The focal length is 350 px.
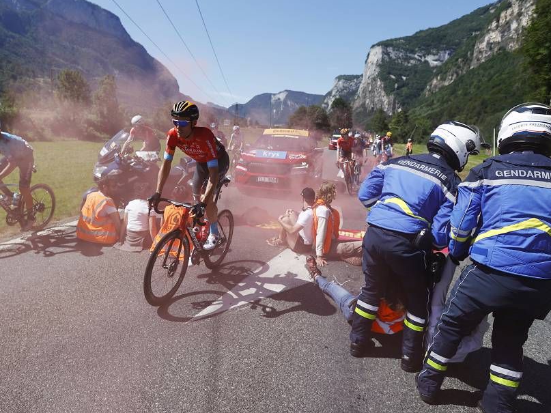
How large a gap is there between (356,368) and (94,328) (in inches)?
100

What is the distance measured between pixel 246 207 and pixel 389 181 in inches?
245

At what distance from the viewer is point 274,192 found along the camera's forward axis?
32.3 ft

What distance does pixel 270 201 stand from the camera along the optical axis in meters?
9.74

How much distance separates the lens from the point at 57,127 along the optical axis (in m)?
31.6

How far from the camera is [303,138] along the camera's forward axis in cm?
1134

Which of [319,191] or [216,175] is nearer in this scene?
[216,175]

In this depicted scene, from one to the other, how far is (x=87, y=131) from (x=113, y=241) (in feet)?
113

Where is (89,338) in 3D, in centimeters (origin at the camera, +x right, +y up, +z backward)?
(-178, -127, -318)

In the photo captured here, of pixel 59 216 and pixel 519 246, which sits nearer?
pixel 519 246

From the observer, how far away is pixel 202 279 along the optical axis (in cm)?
467

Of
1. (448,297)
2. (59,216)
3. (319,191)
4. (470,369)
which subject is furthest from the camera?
(59,216)

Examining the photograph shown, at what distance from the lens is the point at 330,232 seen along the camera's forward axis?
5421mm

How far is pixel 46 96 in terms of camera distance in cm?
4500

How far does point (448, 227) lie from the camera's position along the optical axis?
278 centimetres

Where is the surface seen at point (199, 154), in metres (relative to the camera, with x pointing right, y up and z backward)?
(-0.97, 0.66, -4.36)

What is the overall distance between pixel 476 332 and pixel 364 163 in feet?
55.0

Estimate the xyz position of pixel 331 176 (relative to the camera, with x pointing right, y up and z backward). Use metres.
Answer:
(2.43, 1.32, -15.54)

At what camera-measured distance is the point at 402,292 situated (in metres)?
3.33

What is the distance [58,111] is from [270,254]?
3740cm

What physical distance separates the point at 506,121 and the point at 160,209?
573cm

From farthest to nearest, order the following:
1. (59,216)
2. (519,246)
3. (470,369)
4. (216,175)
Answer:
(59,216)
(216,175)
(470,369)
(519,246)

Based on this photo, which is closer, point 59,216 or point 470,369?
point 470,369
